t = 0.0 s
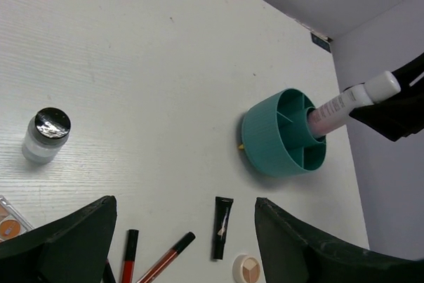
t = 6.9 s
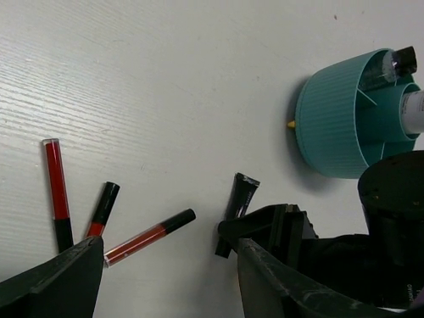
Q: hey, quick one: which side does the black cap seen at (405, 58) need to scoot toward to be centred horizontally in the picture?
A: left
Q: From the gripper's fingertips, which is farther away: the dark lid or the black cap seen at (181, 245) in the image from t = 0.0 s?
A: black cap
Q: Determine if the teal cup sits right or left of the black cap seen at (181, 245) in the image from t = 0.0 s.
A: right
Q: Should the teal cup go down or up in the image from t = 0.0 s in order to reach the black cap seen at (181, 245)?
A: down
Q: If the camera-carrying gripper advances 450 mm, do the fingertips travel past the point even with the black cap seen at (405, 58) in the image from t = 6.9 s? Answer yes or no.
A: yes
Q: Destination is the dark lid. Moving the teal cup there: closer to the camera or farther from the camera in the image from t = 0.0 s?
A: closer
